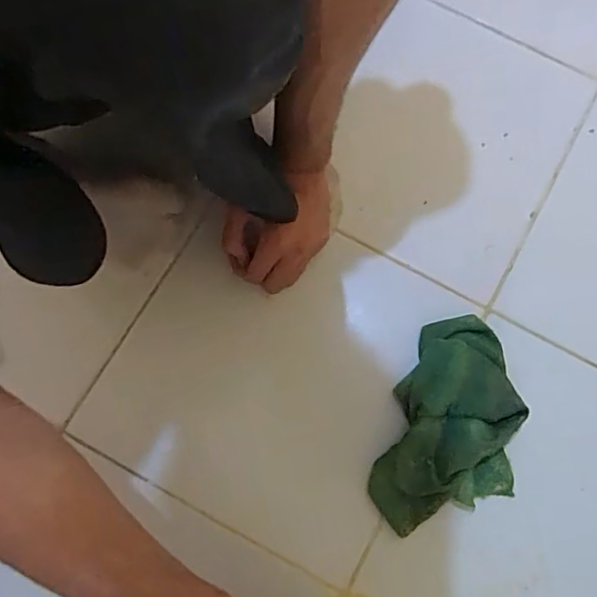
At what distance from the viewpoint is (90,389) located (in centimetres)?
55.2

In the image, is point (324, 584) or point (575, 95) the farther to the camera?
point (575, 95)

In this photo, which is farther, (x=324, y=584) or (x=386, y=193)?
(x=386, y=193)

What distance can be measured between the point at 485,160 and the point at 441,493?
342mm

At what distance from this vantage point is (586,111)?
1.939ft

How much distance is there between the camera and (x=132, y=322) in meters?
0.570

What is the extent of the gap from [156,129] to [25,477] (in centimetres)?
35.9

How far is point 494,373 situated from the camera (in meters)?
0.493

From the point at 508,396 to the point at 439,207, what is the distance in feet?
0.677

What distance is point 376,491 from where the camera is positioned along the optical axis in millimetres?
499

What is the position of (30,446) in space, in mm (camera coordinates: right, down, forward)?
(-145, 82, 326)

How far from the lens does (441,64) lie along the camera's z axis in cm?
61.3

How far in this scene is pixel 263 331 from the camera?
1.842 feet

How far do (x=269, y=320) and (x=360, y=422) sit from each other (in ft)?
0.436

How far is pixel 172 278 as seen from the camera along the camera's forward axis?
575 millimetres

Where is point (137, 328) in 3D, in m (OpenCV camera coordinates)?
(-0.154, 0.029, 0.569)

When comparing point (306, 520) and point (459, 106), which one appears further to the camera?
point (459, 106)

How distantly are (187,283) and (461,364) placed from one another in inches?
10.82

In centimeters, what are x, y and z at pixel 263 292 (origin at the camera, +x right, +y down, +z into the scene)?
(-3.3, -0.6, 56.7)

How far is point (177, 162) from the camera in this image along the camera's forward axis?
572 mm

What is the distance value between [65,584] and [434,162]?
48.7 centimetres
